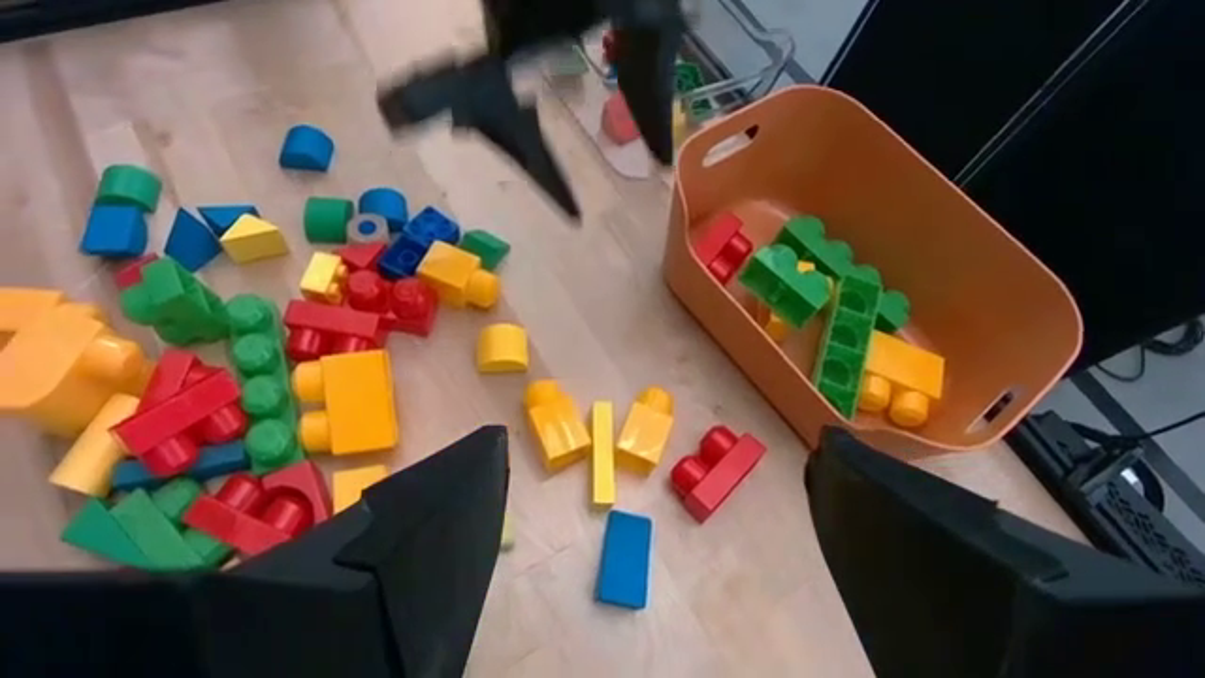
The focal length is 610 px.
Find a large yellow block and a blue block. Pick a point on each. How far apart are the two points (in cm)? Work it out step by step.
Large yellow block: at (345, 379), depth ≈ 38.9 cm
Blue block: at (622, 590), depth ≈ 37.8 cm
Gap across the image ≈ 22.0 cm
Depth gap = 38.9 - 37.8 = 1.1 cm
Distance = √(gap across the image² + depth gap²) = √(22.0² + 1.1²) = 22.0 cm
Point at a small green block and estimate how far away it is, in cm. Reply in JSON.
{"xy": [132, 187], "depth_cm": 45.0}
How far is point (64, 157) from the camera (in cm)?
47.9
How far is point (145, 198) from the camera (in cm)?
45.6
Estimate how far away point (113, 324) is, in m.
0.423
